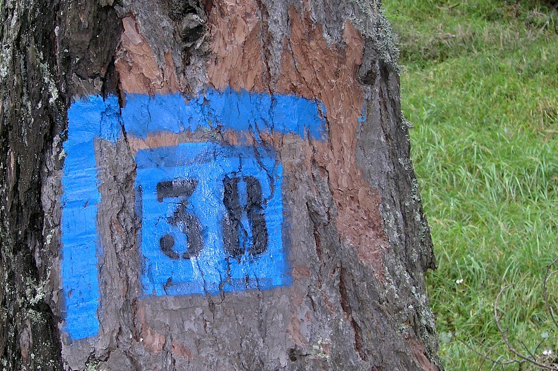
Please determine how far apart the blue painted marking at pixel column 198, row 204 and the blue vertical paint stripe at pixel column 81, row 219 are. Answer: Just about 13.2 centimetres.
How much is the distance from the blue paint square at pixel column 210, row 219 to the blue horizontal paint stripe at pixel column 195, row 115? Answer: Roughly 11.9 centimetres.
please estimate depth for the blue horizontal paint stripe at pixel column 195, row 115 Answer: It's 108.8 centimetres away.
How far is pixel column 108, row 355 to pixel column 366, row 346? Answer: It's about 29.9 centimetres.
